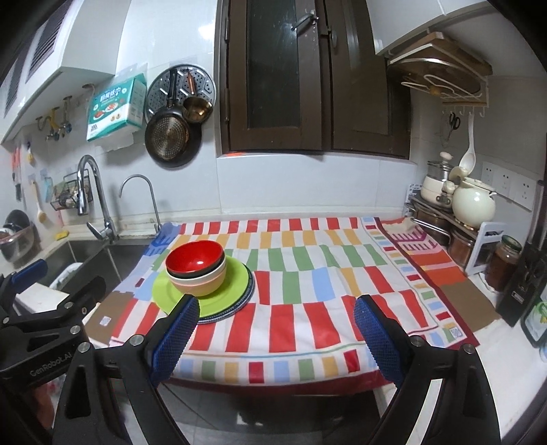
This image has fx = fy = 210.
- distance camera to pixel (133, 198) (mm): 653
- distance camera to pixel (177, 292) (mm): 372
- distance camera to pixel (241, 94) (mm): 558
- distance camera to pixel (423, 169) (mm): 616
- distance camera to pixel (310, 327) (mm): 311
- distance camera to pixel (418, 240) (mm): 566
